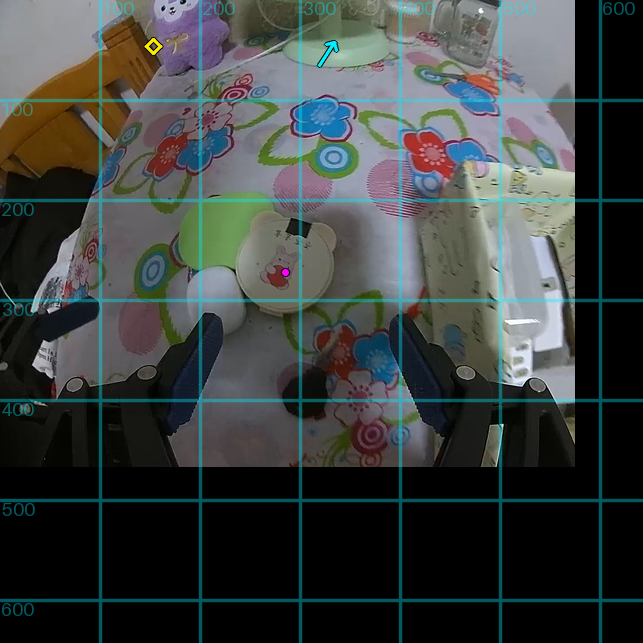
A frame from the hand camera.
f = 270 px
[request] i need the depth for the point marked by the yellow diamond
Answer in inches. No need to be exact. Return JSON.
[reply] {"result_in": 17}
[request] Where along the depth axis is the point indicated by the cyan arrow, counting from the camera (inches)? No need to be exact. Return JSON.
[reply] {"result_in": 13}
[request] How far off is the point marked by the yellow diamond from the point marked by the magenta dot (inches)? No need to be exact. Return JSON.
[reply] {"result_in": 22}
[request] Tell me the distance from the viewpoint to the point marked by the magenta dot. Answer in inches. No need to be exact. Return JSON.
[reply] {"result_in": 8}
